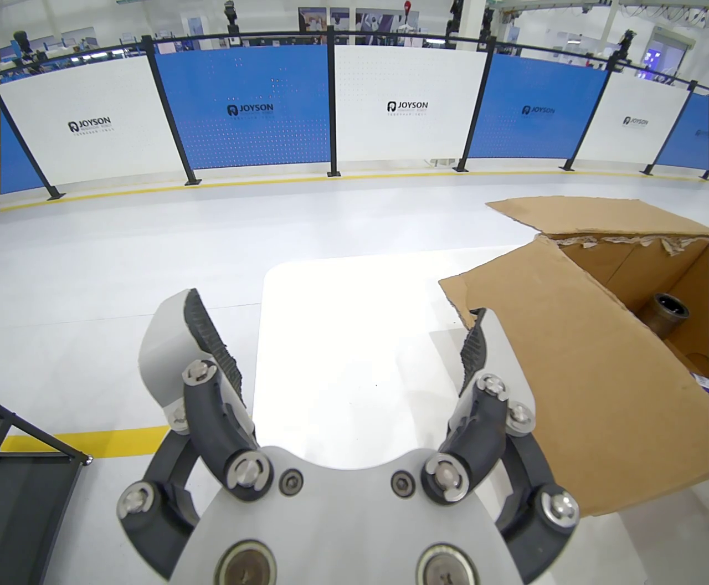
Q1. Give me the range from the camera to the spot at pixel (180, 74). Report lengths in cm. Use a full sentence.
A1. The spot at pixel (180, 74) is at a depth of 203.2 cm.

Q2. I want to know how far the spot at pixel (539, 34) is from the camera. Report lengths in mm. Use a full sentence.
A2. The spot at pixel (539, 34) lies at roughly 4267 mm from the camera.

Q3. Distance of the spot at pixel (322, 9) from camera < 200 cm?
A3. no

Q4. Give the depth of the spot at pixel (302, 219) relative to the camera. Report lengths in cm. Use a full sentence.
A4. Looking through the camera, the spot at pixel (302, 219) is about 205.9 cm away.

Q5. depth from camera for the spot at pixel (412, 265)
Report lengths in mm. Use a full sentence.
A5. From where the picture was taken, the spot at pixel (412, 265) is about 508 mm away.

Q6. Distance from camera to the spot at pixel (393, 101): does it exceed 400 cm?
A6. no

